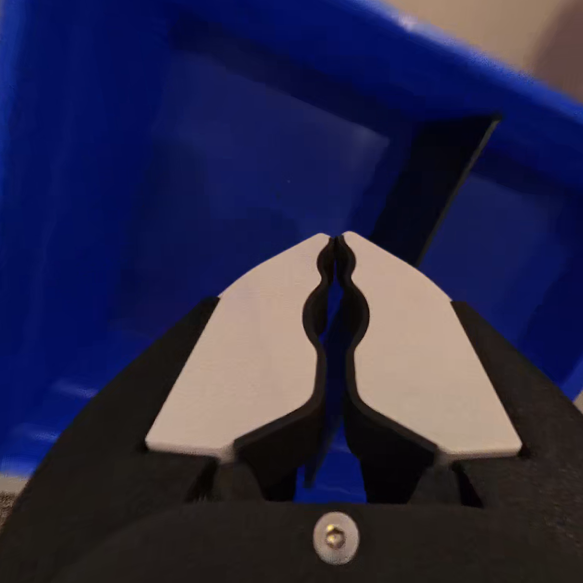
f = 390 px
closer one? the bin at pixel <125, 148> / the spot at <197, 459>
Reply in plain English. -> The spot at <197, 459> is nearer.
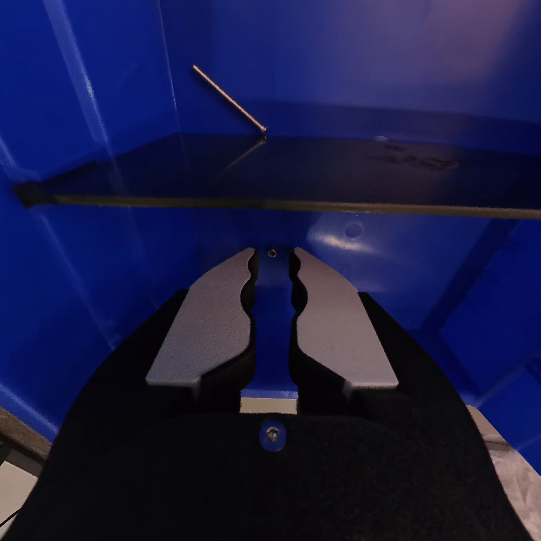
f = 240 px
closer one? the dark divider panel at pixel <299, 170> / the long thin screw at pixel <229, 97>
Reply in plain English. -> The dark divider panel is nearer.
